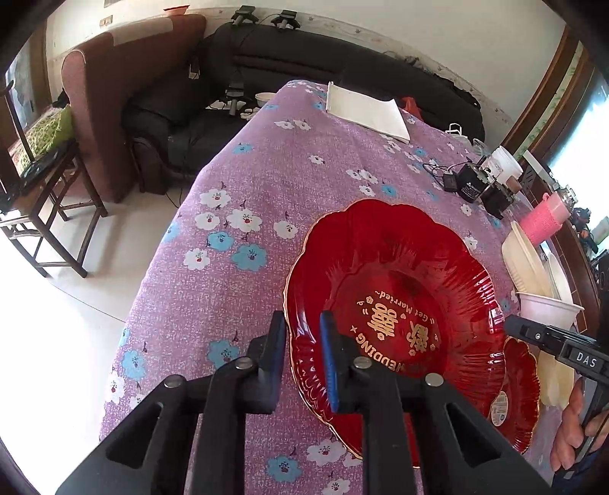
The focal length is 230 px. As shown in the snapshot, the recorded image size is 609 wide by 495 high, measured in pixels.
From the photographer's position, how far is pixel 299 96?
14.49 inches

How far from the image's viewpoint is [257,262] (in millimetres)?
170

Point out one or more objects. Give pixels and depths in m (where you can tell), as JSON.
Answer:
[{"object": "sofa", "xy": [342, 68], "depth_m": 0.955}, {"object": "large red plate", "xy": [395, 304], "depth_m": 0.186}, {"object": "pink cup", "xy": [544, 222]}]

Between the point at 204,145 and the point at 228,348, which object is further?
the point at 204,145

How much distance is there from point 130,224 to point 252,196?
1137mm

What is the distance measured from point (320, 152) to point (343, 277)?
0.18m

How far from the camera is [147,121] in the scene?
72.6 cm

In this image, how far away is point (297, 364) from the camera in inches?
4.12

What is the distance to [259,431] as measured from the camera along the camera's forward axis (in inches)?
4.37

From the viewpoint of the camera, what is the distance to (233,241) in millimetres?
171

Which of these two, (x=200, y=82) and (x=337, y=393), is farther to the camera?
(x=200, y=82)

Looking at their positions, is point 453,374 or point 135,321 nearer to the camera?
point 135,321

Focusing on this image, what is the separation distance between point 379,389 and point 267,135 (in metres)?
0.29

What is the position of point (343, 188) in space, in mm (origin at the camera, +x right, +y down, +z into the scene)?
(44, -75, 248)

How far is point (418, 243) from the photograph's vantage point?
0.616 ft

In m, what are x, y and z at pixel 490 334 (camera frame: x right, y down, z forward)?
(0.151, 0.063, 0.136)

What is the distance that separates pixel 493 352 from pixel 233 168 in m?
0.28

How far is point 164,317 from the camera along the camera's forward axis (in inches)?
5.19
